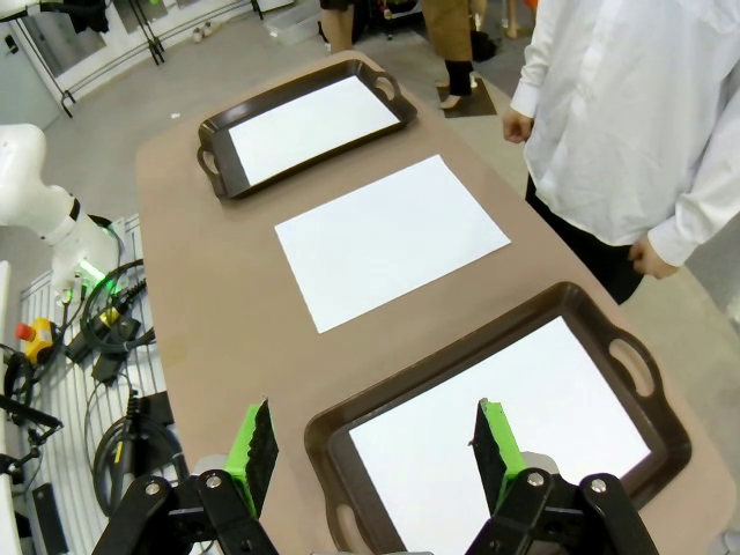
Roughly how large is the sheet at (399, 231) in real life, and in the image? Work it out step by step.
Real size ≈ 29.2 cm
Endpoints: (296, 280), (472, 198)
Apparent size = √((472 − 296)² + (280 − 198)²) = 194 px
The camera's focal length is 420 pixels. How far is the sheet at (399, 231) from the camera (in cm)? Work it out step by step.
Depth = focal length × real size ÷ apparent size = 420 × 29.2 ÷ 194 = 63.2 cm
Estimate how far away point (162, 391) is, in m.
0.682
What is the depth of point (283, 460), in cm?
46.4
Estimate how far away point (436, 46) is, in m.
1.849
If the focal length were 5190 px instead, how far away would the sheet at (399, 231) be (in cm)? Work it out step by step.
Depth = focal length × real size ÷ apparent size = 5190 × 29.2 ÷ 194 = 781.2 cm
